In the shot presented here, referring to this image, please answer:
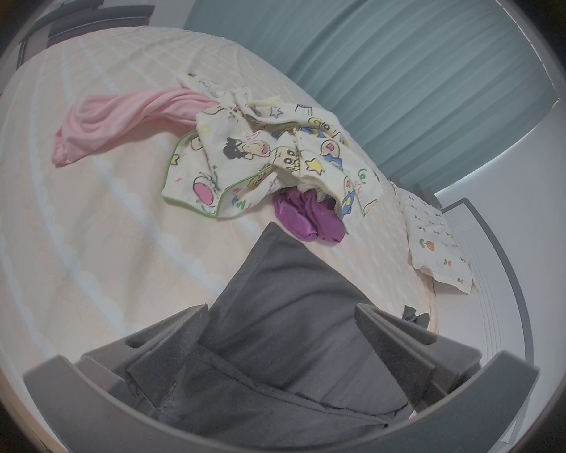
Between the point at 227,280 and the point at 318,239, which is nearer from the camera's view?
the point at 227,280

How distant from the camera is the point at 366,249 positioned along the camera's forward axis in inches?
13.10

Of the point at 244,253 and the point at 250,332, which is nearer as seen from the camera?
the point at 250,332

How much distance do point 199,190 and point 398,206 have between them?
92.6 centimetres

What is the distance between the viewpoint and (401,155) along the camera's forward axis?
3.632 feet

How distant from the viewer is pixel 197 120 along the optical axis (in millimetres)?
153

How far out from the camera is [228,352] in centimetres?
11.1

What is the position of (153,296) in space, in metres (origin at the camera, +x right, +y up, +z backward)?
(-0.105, -0.056, -0.101)

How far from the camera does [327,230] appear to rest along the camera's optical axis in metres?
0.216

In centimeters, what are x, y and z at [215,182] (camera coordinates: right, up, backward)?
(-7.5, 4.9, -16.7)

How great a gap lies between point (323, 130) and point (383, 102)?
1.310 meters

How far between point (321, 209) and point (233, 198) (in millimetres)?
105

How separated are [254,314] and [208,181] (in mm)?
151

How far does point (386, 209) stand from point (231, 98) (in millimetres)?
649

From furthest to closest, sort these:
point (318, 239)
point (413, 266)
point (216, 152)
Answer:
point (413, 266)
point (318, 239)
point (216, 152)

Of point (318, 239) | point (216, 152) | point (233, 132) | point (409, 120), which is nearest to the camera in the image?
point (216, 152)

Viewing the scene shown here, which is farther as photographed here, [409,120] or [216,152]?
[409,120]

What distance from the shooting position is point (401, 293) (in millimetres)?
367

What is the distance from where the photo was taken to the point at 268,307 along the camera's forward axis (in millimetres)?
148

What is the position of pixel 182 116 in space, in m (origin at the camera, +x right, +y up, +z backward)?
(-0.122, 0.136, -0.152)

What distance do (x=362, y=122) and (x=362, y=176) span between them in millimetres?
1281

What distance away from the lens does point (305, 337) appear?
15.7 cm

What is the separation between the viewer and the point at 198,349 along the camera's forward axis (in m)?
0.099
